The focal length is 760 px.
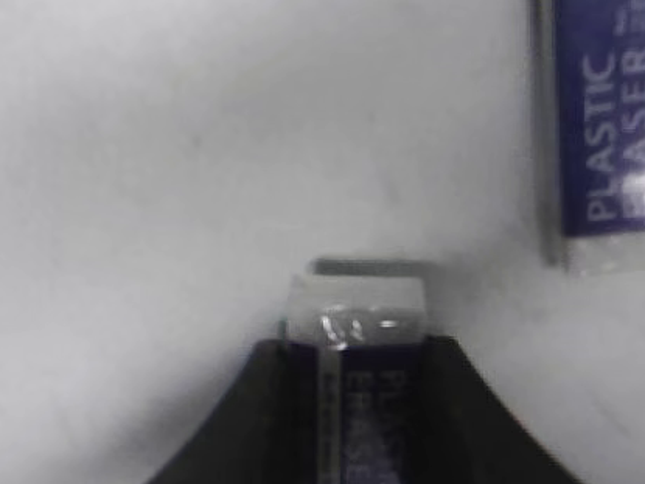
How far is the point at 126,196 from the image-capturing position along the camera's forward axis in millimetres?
121

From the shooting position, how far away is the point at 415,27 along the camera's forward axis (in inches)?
4.20

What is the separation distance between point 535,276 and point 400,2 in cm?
4.7

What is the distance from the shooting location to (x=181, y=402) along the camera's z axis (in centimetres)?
13.4

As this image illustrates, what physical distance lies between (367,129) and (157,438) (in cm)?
6.7

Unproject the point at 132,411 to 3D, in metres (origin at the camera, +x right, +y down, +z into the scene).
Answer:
(-0.033, 0.030, 0.136)

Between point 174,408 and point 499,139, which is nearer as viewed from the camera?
point 499,139

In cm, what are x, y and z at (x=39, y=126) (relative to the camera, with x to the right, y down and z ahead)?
(-4.2, -1.7, 11.8)

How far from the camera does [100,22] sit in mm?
111

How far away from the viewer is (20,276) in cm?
12.8

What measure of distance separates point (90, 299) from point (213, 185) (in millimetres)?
29

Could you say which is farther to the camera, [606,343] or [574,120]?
[606,343]

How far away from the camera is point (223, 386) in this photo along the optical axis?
13.2cm

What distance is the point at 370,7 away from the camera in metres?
0.106

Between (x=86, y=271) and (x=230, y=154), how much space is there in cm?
3.2

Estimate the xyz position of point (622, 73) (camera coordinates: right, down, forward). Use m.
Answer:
(0.039, -0.022, 0.097)

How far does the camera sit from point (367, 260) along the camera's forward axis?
121 mm

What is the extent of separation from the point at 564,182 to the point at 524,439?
0.036m

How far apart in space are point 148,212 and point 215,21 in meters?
0.032

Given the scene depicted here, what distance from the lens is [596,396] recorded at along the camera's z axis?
0.413 feet
